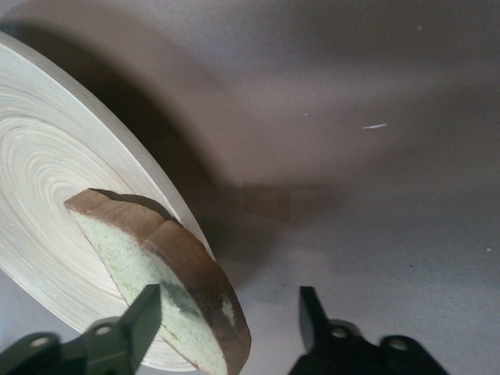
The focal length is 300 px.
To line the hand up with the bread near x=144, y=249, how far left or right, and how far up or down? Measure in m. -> left: 0.041; up: 0.032
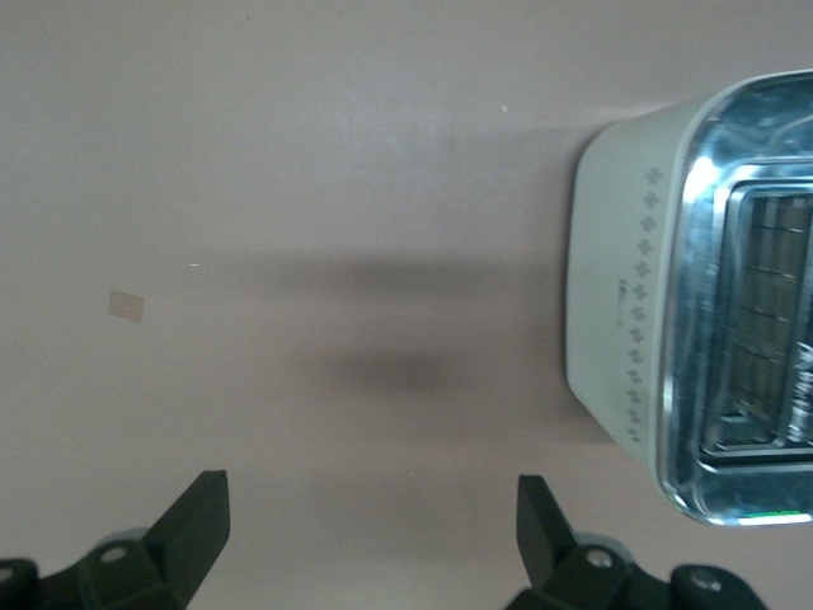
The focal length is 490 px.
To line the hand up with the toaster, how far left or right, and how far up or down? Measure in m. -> right: 0.160; up: 0.041
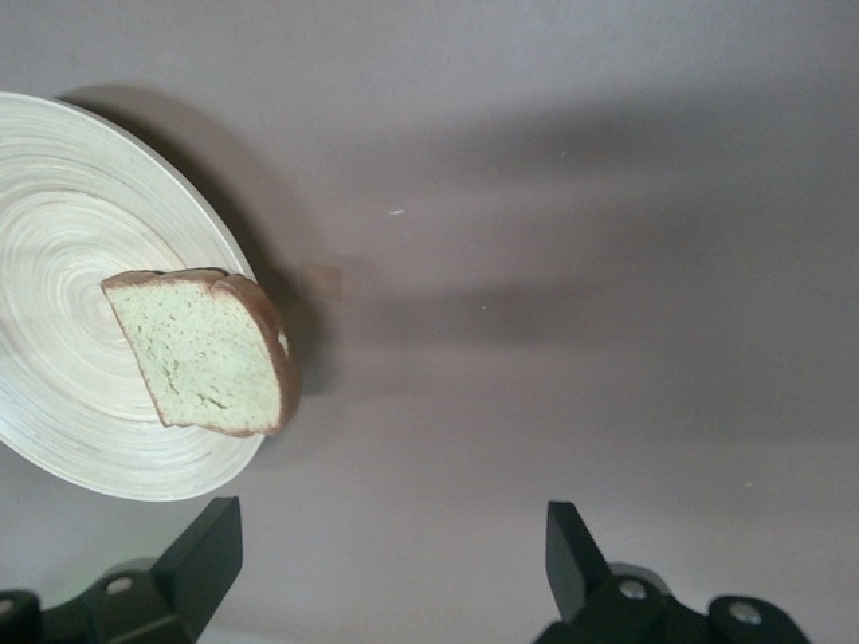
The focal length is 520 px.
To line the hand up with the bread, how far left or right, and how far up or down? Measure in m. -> left: 0.126; up: 0.037
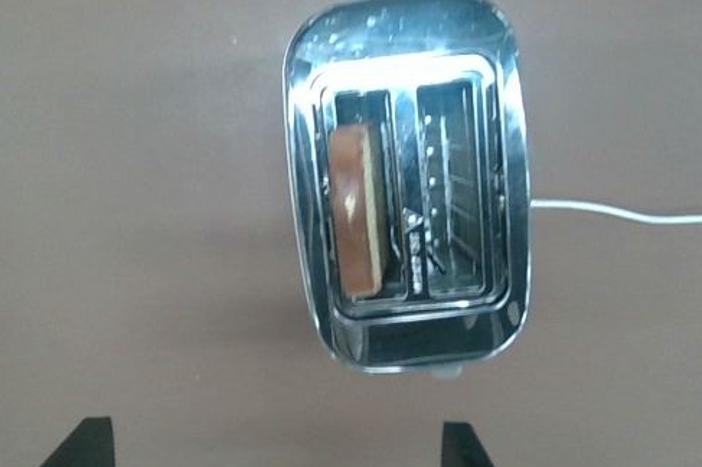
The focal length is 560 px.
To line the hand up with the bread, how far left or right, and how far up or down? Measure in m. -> right: 0.033; up: 0.071
